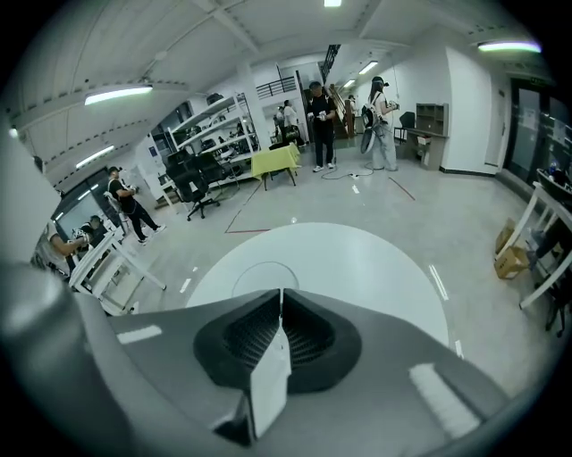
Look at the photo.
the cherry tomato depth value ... no cherry tomato in view
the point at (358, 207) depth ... 5.0 feet
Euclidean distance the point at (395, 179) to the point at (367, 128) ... 3.4 feet
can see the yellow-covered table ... yes
